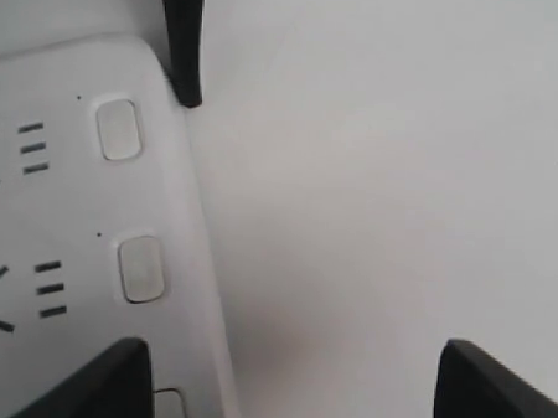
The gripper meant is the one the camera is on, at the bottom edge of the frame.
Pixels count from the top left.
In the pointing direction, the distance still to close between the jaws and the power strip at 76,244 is 0.059 meters.
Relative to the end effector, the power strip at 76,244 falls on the left.
